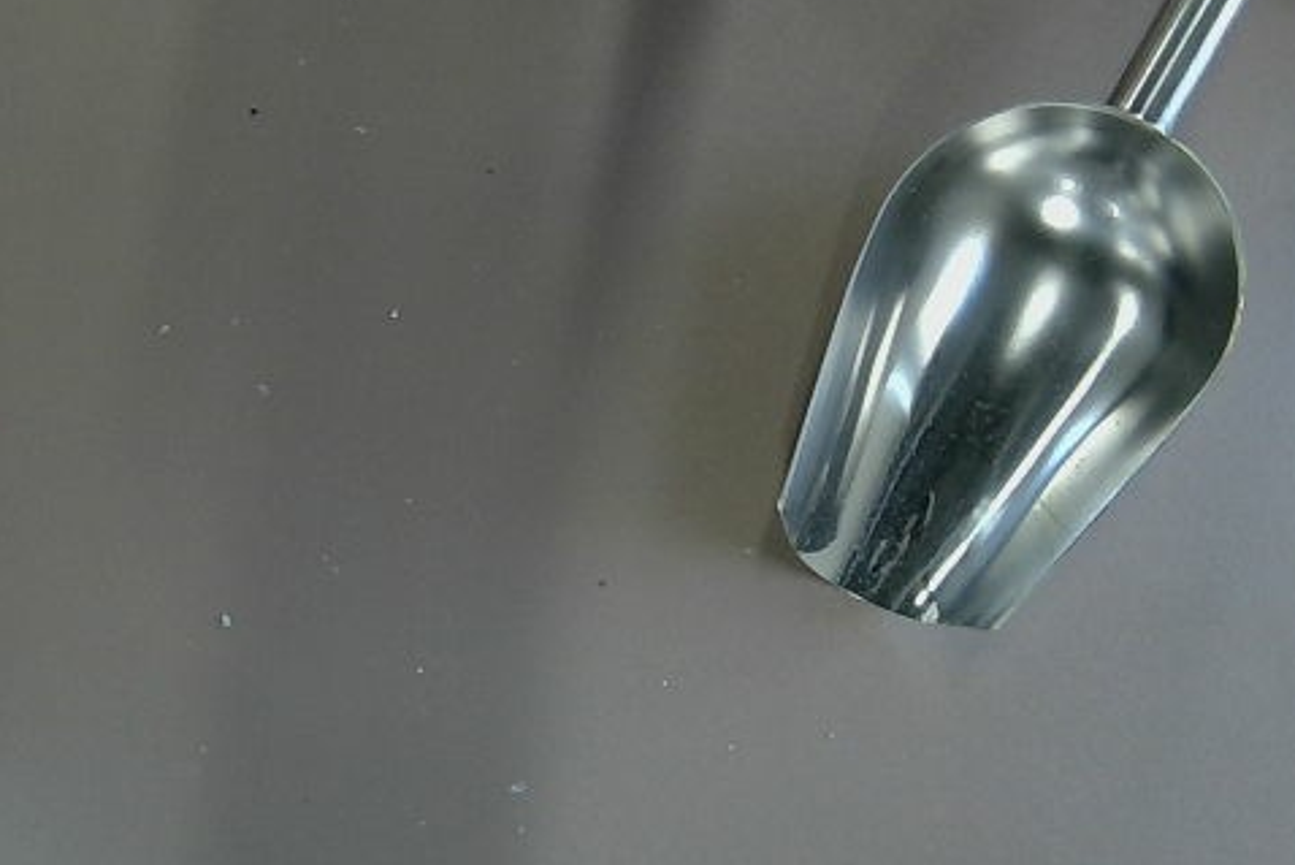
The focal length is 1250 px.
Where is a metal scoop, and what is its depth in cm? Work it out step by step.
Location: (1011, 378)
Endpoints: (1005, 111), (1239, 312)
Apparent size = √((1239 - 1005)² + (312 - 111)²) = 308 px
Physical size ≈ 7.9 cm
Distance from the camera = focal length × physical size / apparent size = 1250 × 7.9 / 308 = 32.1 cm
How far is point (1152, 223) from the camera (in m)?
0.328
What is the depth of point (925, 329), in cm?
33.6
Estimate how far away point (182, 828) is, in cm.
35.5
